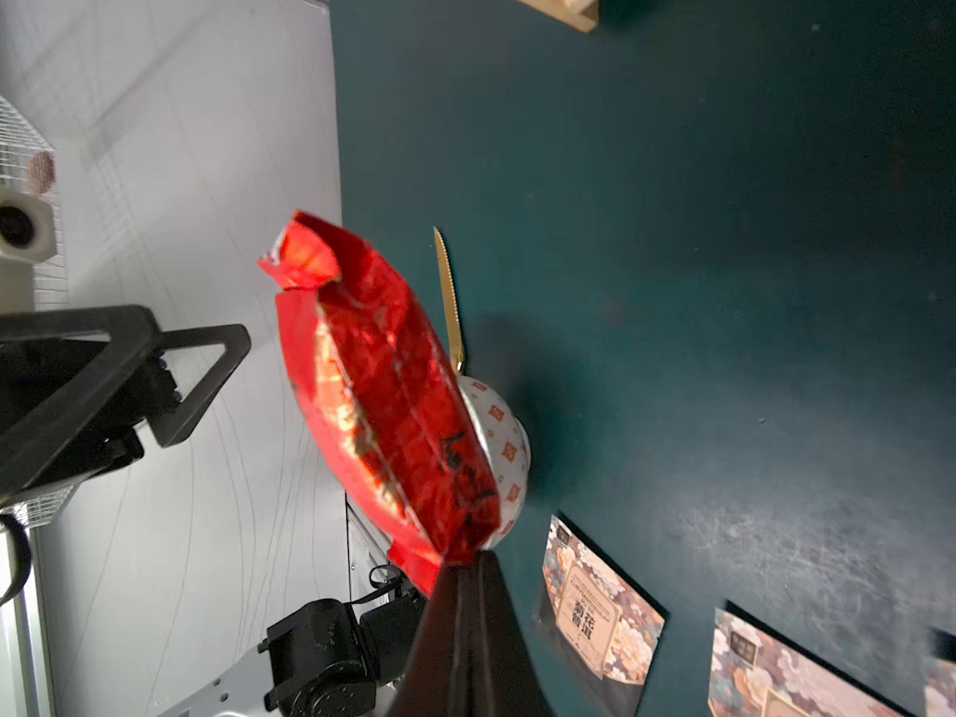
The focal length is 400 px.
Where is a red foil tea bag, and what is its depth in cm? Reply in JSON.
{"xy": [366, 362], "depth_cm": 7.6}
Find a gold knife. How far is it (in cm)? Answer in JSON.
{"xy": [442, 250], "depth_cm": 35.3}
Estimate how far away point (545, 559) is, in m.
0.264
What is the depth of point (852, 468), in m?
0.136
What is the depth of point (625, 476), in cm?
21.1
